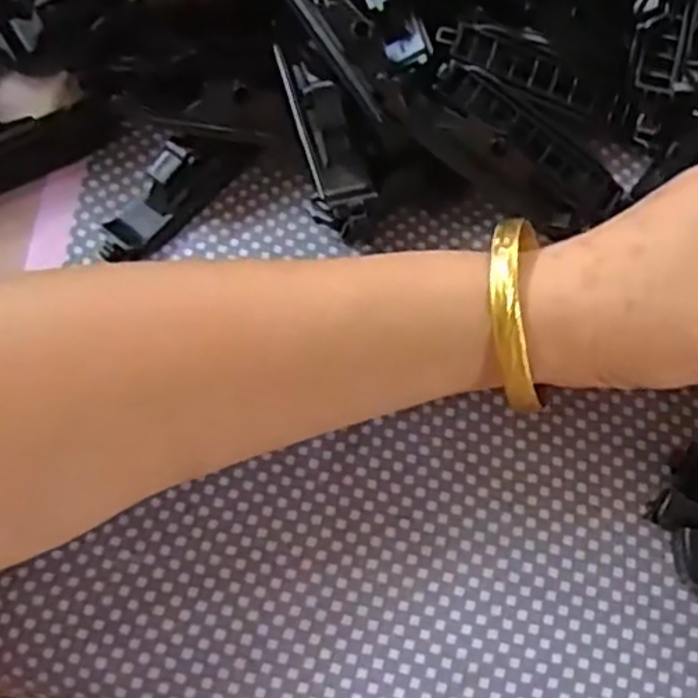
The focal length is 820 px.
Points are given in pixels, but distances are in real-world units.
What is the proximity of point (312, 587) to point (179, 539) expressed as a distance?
0.146ft

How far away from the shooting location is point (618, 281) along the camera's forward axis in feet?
0.69

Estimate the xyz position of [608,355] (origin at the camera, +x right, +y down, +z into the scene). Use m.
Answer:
(0.071, 0.002, 0.215)

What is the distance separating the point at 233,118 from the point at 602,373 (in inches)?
6.00

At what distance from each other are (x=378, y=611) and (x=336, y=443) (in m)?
0.05

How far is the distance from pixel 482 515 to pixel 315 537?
0.170 ft

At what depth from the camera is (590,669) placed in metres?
0.23

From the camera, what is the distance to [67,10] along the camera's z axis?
31.5 cm

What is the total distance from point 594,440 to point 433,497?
2.13 inches

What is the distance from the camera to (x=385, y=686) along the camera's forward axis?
245mm

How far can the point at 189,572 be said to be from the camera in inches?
10.41

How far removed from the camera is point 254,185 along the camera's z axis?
0.30 meters

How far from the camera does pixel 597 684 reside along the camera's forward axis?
234mm

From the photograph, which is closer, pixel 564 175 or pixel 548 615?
pixel 548 615

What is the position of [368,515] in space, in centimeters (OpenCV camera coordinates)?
(0.7, 5.2, 26.0)

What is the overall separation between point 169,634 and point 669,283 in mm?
178

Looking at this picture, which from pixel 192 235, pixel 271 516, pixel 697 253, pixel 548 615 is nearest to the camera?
pixel 697 253

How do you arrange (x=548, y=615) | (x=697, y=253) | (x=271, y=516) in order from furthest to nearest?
(x=271, y=516)
(x=548, y=615)
(x=697, y=253)

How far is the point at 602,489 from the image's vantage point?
0.817ft

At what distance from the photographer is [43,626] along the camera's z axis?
26.6 centimetres

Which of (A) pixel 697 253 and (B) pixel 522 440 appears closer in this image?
(A) pixel 697 253

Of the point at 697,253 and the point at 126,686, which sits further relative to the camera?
the point at 126,686

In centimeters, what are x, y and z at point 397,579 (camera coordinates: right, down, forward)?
(1.6, 7.0, 25.3)
